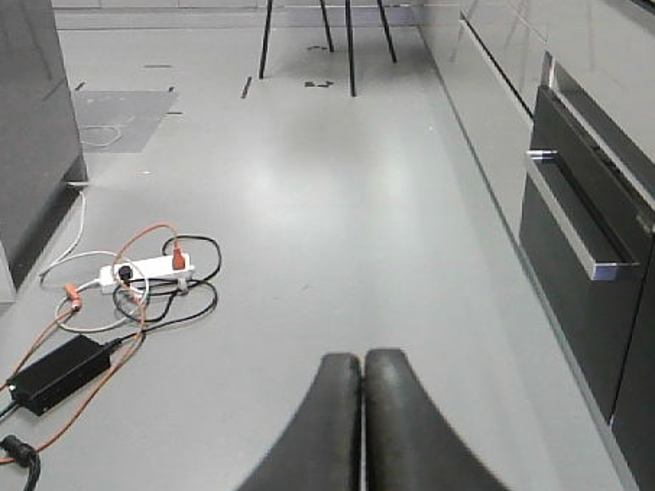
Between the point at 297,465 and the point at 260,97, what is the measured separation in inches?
115.24

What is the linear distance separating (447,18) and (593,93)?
159.6 centimetres

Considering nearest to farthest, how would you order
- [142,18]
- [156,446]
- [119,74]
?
[156,446], [119,74], [142,18]

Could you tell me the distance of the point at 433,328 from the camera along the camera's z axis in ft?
5.285

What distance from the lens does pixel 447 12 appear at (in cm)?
264.7

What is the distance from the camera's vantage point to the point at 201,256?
1893mm

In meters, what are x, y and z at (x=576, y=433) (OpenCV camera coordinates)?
(0.464, 0.352, 1.336)

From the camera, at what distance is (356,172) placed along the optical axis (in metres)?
2.307

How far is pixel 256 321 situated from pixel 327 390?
1.562m

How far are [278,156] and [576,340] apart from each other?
4.382 feet

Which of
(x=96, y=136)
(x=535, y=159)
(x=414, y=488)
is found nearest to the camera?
(x=414, y=488)

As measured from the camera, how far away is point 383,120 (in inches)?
105.92

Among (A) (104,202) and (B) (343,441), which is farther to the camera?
(A) (104,202)

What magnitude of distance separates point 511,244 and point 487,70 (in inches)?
20.00

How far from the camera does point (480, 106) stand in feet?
7.093

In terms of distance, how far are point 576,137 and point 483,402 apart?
21.33 inches

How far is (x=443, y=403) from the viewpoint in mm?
1410

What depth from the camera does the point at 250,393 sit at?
1445 mm

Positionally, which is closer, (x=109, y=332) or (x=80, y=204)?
(x=109, y=332)

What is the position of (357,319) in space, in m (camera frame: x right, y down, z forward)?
(0.069, 0.171, 1.643)

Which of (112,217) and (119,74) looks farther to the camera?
(119,74)

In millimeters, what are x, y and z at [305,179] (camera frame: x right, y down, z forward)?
(-70, -209, 2270)

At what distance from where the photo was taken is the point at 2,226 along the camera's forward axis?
1.696 m
